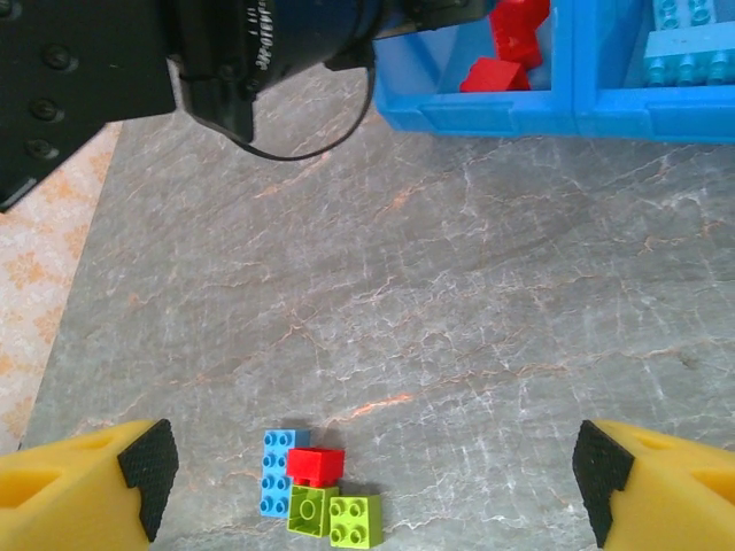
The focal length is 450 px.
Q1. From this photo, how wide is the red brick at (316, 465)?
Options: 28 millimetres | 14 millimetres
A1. 28 millimetres

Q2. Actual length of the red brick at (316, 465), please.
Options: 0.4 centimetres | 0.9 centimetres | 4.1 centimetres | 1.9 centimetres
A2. 4.1 centimetres

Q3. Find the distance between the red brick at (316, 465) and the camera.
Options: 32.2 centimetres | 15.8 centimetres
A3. 32.2 centimetres

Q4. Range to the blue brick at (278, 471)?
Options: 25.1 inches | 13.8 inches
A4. 13.8 inches

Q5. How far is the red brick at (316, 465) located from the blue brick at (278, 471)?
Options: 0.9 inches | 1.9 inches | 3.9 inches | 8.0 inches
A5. 1.9 inches

